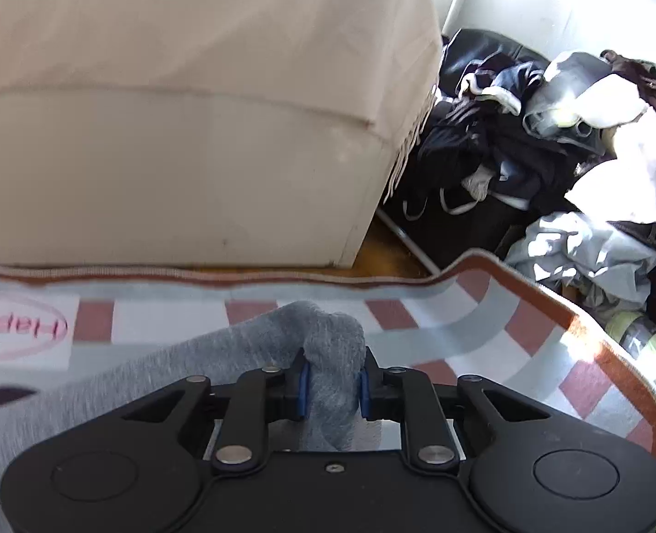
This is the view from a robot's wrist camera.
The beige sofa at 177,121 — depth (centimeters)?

27.8 cm.

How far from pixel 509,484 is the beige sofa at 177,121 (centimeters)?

34.0 cm.

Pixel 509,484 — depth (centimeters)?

4.3 cm.

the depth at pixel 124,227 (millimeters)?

314 mm.

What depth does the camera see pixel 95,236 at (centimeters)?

30.1 cm.

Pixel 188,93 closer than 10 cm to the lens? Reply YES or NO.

NO.

